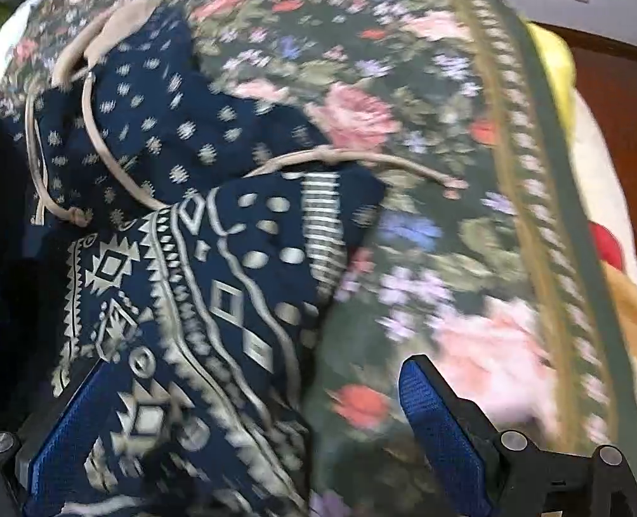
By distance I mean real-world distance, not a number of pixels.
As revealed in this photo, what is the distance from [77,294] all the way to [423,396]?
18.7 centimetres

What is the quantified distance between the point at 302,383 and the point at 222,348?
0.122ft

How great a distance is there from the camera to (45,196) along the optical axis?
22.3 centimetres

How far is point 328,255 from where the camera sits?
0.175 m

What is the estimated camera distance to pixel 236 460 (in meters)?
0.129

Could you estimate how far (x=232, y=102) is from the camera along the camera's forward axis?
21.8cm

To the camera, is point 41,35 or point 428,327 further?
point 41,35

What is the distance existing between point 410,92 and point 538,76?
115mm

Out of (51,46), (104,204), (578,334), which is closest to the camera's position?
(578,334)

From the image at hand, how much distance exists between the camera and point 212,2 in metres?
0.325

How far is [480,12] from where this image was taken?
0.925 ft

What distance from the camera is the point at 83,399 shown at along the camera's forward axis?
0.081 m

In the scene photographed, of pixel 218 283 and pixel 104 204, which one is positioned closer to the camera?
pixel 218 283

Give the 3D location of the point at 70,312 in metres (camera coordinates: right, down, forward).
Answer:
(-0.137, 0.031, 0.184)

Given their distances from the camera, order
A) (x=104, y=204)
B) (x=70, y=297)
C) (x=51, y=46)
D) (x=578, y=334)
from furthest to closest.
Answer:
1. (x=51, y=46)
2. (x=104, y=204)
3. (x=70, y=297)
4. (x=578, y=334)

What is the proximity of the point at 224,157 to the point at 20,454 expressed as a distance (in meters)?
0.176

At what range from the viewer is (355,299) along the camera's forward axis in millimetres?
172

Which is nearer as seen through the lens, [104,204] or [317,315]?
[317,315]

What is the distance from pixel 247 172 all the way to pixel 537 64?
24.7cm

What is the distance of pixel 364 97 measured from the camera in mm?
233

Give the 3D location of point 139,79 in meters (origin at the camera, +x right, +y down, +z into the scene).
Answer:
(-0.126, -0.132, 0.241)

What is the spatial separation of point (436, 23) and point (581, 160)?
0.572ft

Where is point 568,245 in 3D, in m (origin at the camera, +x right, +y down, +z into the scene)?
(0.147, -0.007, 0.193)
